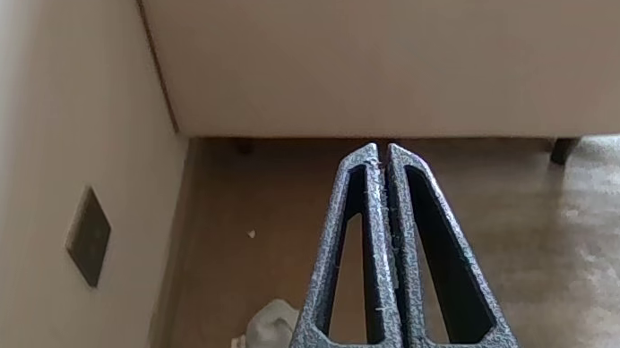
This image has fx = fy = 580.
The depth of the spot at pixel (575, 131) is 102.9 cm.
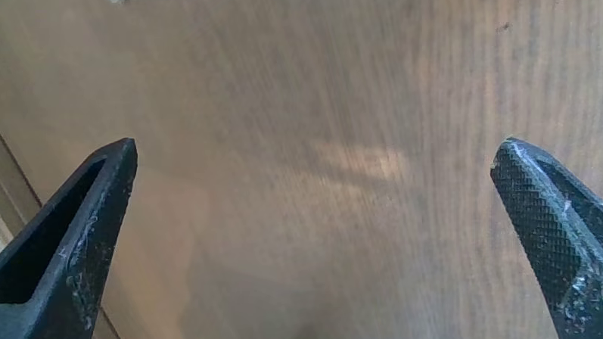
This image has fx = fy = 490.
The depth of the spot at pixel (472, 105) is 25.2 cm.
